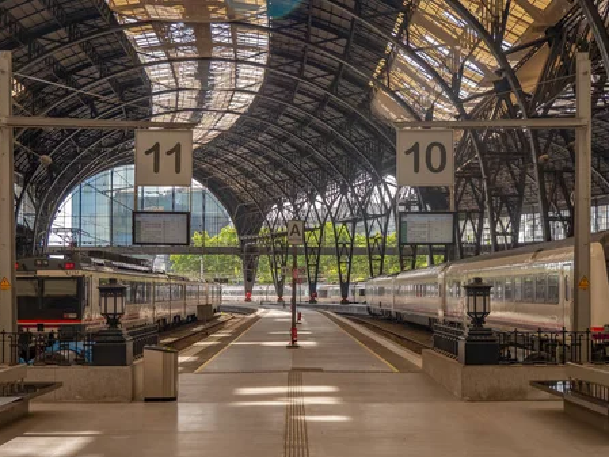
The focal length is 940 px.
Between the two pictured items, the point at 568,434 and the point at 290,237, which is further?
the point at 290,237

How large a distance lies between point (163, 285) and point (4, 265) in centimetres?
2987

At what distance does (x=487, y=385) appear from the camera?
15.7 m

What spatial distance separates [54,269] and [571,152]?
3116 centimetres

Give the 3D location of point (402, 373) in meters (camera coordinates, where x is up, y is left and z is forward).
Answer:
(-3.23, -2.17, 20.93)

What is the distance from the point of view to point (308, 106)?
230 ft

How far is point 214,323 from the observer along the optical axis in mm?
60534

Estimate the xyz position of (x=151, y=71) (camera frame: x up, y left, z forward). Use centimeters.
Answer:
(1095, 1066, 6532)

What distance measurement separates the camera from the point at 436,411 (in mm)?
14518

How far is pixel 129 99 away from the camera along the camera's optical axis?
70747mm

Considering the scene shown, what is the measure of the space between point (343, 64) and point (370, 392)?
38.5 m

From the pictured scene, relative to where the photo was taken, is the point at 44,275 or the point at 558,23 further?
the point at 558,23

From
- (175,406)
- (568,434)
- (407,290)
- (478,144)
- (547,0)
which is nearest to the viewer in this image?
(568,434)

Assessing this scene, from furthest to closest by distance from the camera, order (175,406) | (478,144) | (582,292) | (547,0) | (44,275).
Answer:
(478,144), (547,0), (44,275), (582,292), (175,406)

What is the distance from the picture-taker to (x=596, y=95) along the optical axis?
36.1 m

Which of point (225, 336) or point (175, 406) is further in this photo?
point (225, 336)

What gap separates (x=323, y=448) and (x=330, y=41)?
140 ft

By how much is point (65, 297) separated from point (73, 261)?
1.21 metres

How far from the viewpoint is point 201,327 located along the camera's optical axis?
54314 mm

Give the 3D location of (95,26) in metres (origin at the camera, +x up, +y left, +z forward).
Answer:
(10.91, 11.27, 50.66)

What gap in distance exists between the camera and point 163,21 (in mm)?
46903

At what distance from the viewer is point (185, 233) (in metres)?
28.1

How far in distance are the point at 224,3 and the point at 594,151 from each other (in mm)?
39458
